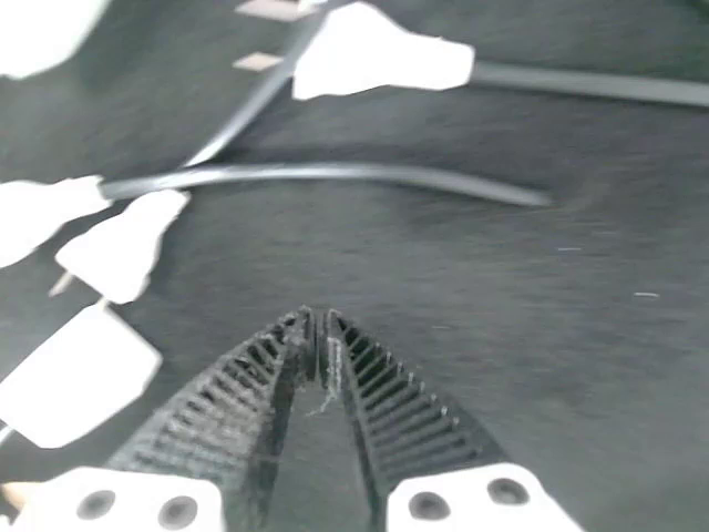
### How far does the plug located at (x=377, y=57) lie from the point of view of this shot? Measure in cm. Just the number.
13.0

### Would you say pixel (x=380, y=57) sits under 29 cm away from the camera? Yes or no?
Yes

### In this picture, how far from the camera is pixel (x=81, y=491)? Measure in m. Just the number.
0.074

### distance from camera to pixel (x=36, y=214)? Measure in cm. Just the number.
15.5

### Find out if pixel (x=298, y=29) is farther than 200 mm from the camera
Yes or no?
No

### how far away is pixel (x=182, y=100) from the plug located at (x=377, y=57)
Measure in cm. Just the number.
5.5

